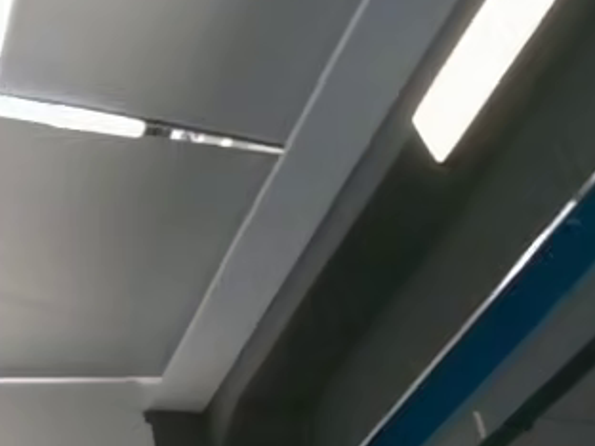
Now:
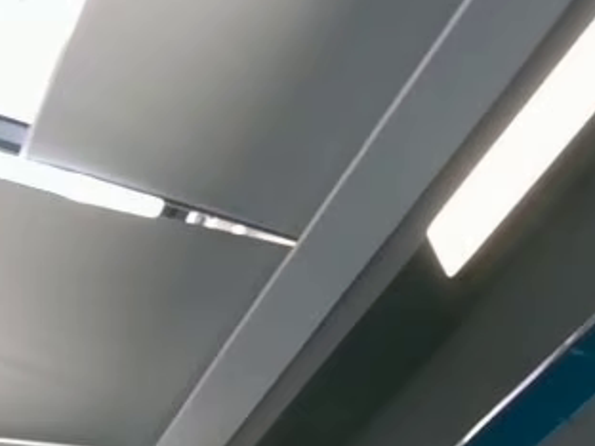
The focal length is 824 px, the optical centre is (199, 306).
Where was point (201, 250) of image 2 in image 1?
[189, 167]
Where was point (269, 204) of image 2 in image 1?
[251, 115]
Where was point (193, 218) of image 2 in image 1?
[178, 135]
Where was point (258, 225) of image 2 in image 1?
[243, 136]
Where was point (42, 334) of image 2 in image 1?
[40, 270]
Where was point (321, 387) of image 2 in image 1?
[323, 292]
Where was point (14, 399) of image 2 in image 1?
[20, 338]
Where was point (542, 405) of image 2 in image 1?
[542, 279]
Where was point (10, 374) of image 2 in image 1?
[13, 314]
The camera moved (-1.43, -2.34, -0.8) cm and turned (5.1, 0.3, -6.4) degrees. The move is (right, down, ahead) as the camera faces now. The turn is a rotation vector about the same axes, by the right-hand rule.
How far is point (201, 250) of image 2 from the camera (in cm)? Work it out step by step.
Same point in image 1: (189, 167)
Lens distortion: small
Without the rotation = (189, 167) rotated by (-5.1, -0.3, 6.4) degrees = (196, 241)
Parallax in y = 241 − 250 = -9 px, too small to triangulate
Estimated depth ≈ 212.5 cm
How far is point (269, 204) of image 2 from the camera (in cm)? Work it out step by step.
Same point in image 1: (251, 115)
Lens distortion: small
Without the rotation = (251, 115) rotated by (-5.1, -0.3, 6.4) degrees = (262, 197)
Parallax in x = 262 − 269 = -7 px, too small to triangulate
Estimated depth ≈ 207.7 cm
